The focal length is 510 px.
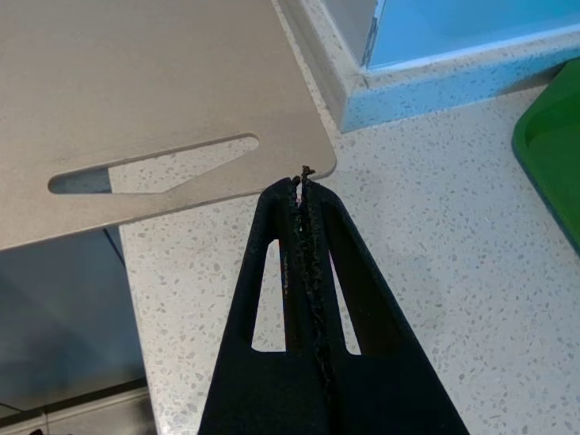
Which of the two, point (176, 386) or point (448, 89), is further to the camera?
point (448, 89)

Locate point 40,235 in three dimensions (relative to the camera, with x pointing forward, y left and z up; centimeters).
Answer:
(32.3, 16.4, -1.2)

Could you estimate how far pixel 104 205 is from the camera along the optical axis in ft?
1.11

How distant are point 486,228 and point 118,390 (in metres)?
0.99

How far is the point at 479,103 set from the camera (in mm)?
405

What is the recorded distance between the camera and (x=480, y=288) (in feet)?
1.10

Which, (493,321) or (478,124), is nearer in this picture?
(493,321)

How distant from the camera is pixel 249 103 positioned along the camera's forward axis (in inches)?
15.13

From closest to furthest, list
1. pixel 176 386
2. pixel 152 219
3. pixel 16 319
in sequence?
1. pixel 176 386
2. pixel 152 219
3. pixel 16 319

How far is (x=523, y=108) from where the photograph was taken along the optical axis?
406mm

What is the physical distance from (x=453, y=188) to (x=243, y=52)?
0.628ft

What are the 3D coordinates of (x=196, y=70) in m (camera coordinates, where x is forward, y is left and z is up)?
(0.394, 0.073, 0.114)

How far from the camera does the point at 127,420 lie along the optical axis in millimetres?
1118

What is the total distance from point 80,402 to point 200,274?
937 millimetres

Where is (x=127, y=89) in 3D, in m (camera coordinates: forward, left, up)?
(0.382, 0.125, 0.097)

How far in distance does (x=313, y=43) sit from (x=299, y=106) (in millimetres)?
47

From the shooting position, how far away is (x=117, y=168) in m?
0.35

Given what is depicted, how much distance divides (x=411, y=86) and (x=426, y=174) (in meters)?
0.06

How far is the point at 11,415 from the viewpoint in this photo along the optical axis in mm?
967

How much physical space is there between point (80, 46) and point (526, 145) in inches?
13.76

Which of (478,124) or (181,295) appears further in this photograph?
(478,124)

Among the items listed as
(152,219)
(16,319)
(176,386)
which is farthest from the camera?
(16,319)

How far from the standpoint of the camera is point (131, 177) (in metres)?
0.35
